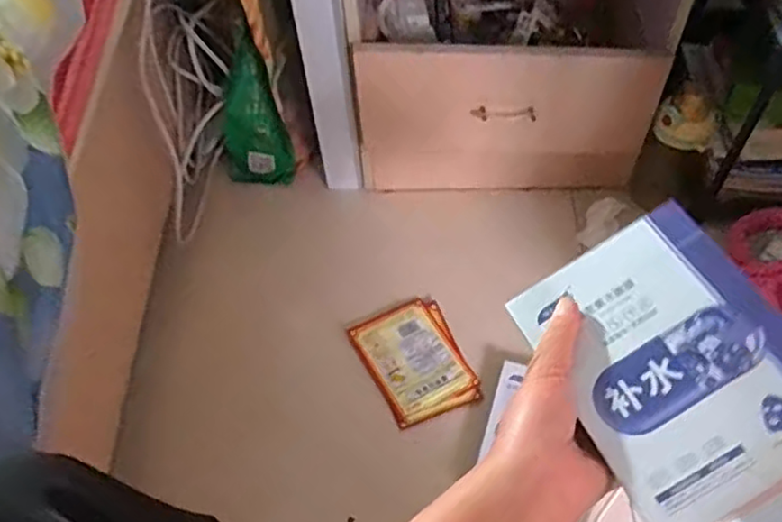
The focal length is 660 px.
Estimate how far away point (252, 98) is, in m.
0.889
